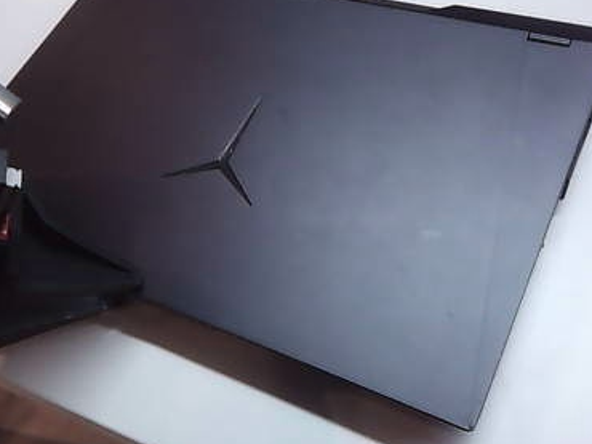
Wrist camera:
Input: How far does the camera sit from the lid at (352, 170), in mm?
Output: approximately 413 mm
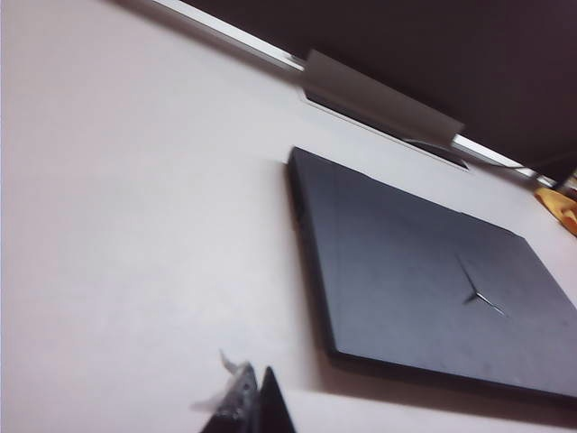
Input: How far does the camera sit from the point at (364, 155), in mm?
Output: approximately 605 mm
